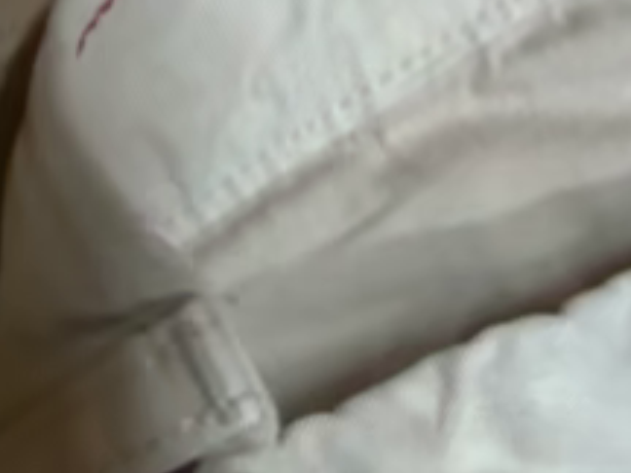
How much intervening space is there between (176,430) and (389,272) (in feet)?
0.126

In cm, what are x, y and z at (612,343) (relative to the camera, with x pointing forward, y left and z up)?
(13.1, -3.9, -1.4)

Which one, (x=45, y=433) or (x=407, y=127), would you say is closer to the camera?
(x=45, y=433)

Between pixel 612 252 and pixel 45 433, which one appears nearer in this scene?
pixel 45 433

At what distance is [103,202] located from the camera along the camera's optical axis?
0.110 m

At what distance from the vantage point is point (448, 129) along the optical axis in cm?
12.8

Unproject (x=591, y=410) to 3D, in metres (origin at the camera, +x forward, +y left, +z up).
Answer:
(0.129, -0.036, -0.023)

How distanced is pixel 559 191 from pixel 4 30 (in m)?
0.075

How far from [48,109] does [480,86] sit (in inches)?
2.22

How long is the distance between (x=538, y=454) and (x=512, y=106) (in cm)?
4.6

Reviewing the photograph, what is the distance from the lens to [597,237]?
0.440 ft

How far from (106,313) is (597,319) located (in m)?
0.065

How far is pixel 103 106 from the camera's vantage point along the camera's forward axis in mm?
113

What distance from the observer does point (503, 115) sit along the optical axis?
13.1 cm

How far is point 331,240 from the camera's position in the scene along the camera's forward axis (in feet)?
0.402

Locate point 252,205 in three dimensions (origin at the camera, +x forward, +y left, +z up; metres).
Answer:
(0.118, 0.008, 0.004)

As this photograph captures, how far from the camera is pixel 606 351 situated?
130 millimetres

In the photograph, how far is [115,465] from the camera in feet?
0.324

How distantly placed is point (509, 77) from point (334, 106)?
0.025 meters

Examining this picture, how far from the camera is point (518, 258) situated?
130 mm
